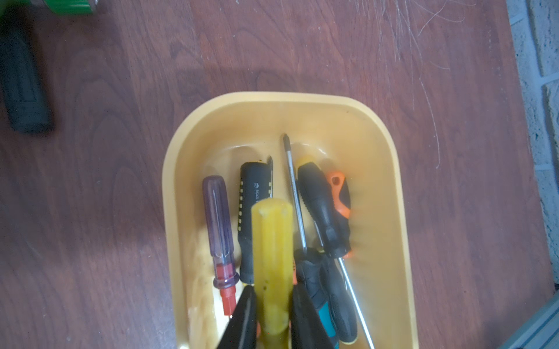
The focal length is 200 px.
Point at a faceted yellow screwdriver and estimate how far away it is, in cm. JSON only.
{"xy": [272, 211], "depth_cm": 6.6}
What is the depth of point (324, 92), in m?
0.209
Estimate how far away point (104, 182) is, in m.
0.149
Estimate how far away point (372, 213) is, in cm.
17.6
